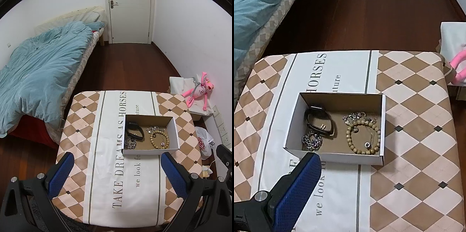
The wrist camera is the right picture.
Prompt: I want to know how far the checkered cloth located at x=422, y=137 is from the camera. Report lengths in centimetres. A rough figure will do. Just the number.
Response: 37

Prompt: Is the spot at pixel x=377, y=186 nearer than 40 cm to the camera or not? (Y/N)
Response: Y

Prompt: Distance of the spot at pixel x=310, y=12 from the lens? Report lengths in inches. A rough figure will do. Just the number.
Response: 57

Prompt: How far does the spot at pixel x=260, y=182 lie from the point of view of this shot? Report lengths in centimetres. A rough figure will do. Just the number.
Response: 39

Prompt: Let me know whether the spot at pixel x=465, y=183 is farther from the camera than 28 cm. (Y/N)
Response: Y

